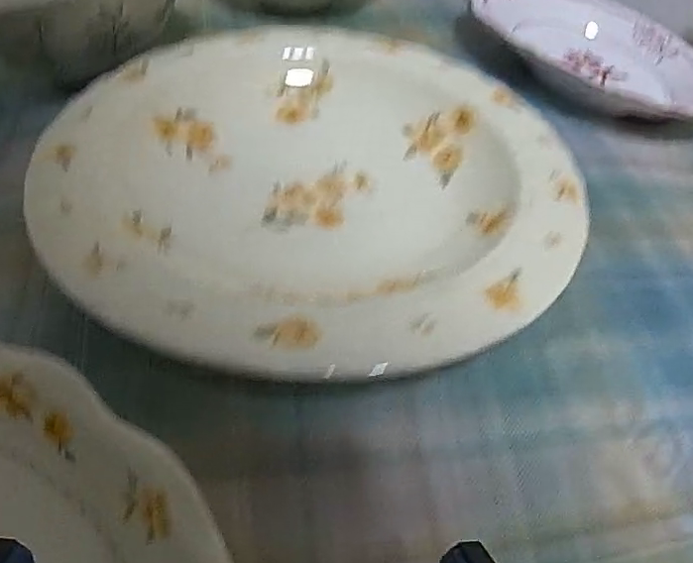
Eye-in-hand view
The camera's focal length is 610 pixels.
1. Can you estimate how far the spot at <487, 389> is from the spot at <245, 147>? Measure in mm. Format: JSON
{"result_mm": 144}
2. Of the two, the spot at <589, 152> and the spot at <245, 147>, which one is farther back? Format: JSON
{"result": "spot at <589, 152>"}
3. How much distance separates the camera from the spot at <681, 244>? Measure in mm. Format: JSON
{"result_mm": 262}
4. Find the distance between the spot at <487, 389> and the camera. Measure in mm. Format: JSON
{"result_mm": 194}
